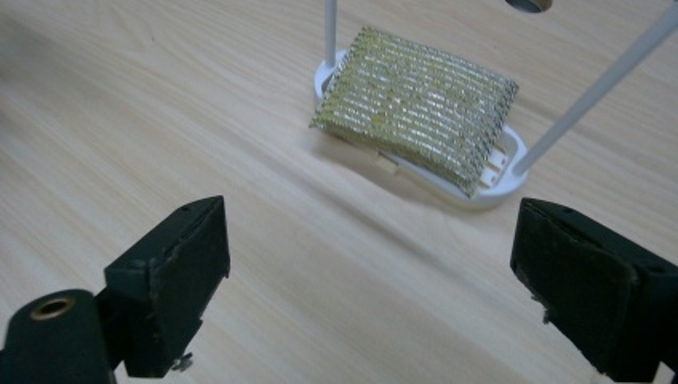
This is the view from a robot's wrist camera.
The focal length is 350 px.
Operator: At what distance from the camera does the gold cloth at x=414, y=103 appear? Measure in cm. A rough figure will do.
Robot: ~24cm
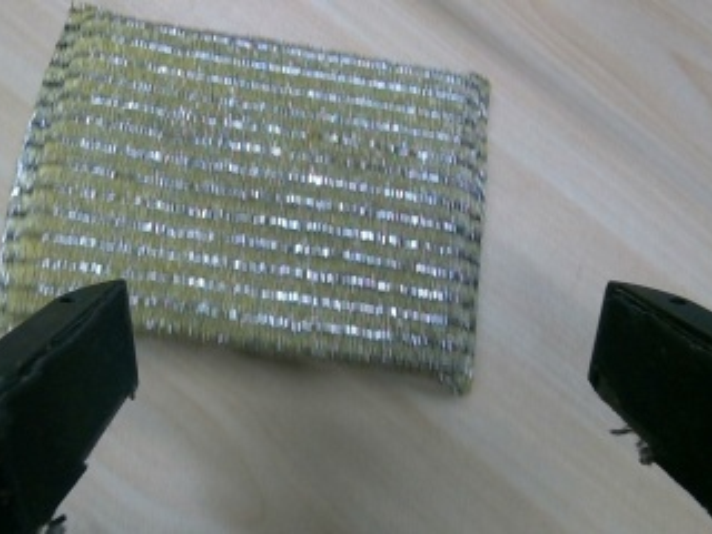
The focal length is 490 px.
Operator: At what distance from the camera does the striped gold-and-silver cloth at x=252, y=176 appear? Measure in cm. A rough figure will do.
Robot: ~14cm
